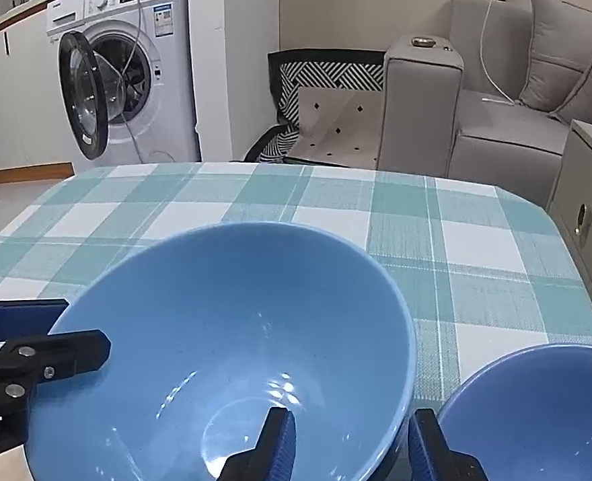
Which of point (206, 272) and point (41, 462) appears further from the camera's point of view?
point (206, 272)

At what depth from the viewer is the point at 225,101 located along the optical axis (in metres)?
1.337

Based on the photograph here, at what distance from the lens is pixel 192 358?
0.213 m

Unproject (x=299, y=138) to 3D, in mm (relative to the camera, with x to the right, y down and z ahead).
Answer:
(9, -472, 1863)

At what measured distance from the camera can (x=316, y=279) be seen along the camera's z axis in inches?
7.88

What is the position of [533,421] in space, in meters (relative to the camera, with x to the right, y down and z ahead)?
(0.110, 0.081, 0.154)

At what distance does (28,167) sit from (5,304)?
2.142 metres

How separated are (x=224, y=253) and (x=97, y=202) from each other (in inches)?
14.13

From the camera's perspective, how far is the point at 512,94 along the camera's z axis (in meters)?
1.340

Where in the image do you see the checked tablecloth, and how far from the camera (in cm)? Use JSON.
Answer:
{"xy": [265, 198], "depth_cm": 46.0}

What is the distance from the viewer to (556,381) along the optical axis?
0.153 meters

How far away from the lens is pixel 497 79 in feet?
4.415

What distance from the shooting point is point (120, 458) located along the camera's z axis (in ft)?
0.521

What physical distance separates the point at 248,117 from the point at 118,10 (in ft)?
2.172

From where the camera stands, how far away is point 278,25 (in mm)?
1617

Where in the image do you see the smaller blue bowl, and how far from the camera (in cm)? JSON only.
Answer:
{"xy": [581, 460], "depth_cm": 14.8}

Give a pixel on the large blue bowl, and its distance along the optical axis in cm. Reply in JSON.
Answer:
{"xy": [225, 366], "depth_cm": 21.4}

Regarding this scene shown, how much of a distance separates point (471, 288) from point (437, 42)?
1.039 metres

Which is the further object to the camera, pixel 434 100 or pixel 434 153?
pixel 434 153

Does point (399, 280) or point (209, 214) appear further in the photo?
point (209, 214)
